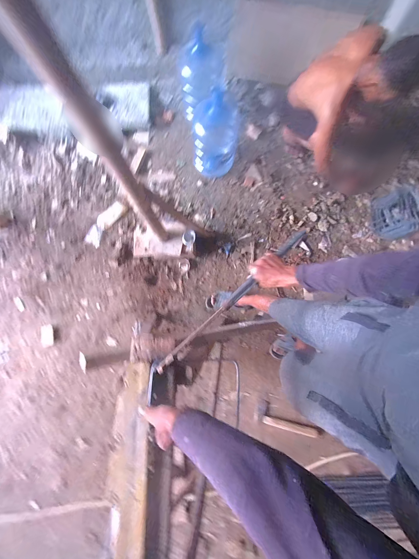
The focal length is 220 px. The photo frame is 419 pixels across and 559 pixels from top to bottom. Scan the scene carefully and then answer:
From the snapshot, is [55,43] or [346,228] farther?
[55,43]

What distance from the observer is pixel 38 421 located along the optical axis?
1.265 m

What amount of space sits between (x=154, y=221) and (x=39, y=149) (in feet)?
4.248

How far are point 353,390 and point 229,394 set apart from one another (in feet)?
3.194

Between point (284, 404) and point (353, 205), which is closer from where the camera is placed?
point (284, 404)

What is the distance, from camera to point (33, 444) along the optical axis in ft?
4.055

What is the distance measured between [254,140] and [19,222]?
1912 mm

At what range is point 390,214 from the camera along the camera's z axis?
1514 millimetres

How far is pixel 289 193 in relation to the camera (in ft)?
5.268

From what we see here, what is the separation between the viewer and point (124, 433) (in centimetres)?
54.8

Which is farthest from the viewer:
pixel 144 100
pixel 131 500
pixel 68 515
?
pixel 144 100

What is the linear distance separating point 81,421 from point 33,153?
1971 mm

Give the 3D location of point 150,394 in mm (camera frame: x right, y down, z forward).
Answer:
(-145, 284, 540)

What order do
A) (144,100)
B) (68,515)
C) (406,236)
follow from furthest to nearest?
(144,100) > (406,236) > (68,515)

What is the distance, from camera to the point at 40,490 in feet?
4.105

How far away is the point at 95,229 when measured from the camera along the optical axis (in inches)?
58.38

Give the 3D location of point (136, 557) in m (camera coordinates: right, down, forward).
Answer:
(-0.166, 0.628, 0.494)

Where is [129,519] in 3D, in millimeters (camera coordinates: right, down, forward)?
(-189, 569, 519)

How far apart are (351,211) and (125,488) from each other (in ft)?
6.232

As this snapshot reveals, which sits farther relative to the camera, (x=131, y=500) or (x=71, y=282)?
(x=71, y=282)

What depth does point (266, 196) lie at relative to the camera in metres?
1.572

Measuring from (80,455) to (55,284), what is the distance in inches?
41.16

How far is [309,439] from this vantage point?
1.314 metres
